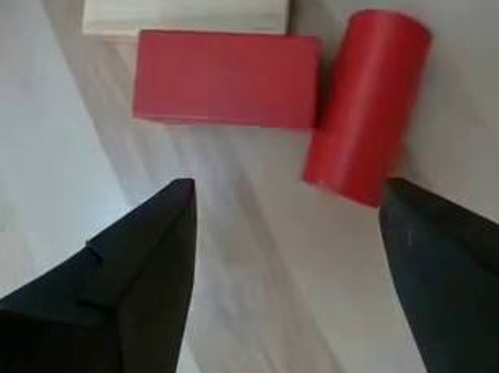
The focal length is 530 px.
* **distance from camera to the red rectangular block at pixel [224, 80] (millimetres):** 173
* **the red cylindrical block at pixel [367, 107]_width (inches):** 1.1
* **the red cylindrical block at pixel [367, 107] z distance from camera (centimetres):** 16.7
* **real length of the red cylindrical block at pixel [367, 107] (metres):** 0.060
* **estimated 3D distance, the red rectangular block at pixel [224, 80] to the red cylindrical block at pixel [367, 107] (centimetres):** 4.6
